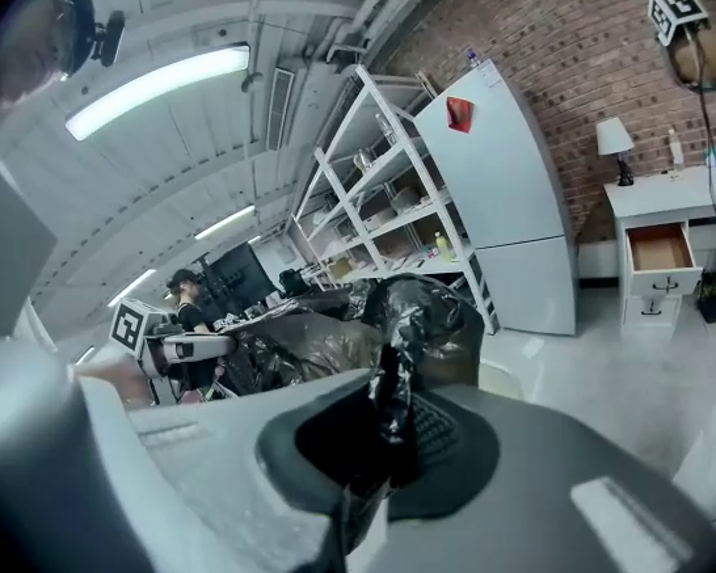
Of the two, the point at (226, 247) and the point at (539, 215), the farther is the point at (226, 247).
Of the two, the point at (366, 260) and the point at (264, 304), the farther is the point at (264, 304).
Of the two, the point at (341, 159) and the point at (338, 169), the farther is the point at (338, 169).
